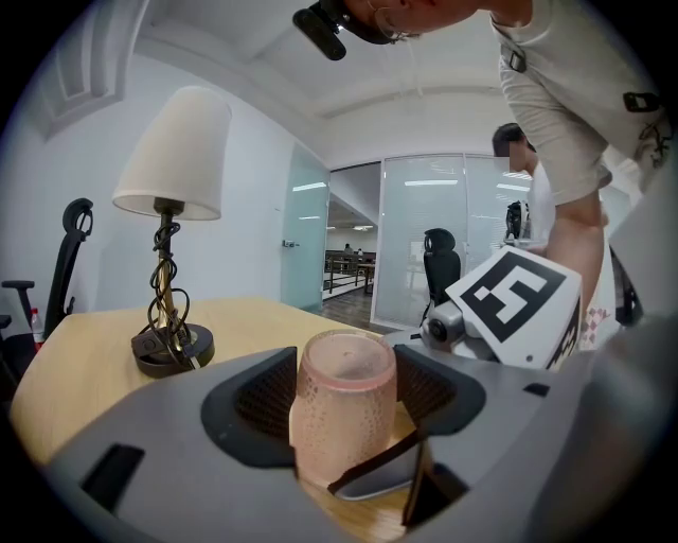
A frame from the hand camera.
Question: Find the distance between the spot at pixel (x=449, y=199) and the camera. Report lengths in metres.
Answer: 1.65 m.

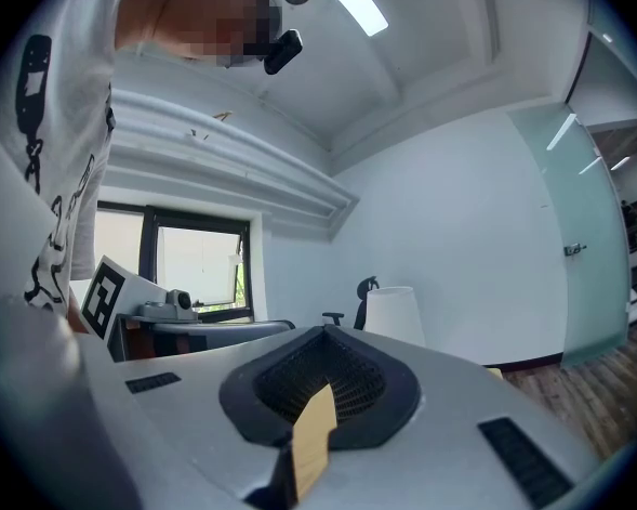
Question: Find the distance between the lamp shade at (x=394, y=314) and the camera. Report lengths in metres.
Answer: 0.31 m.

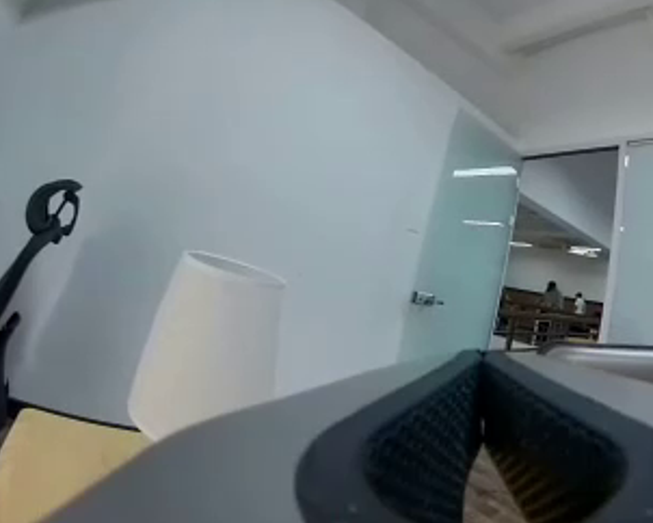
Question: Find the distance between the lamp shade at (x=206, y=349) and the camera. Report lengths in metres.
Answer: 0.32 m.

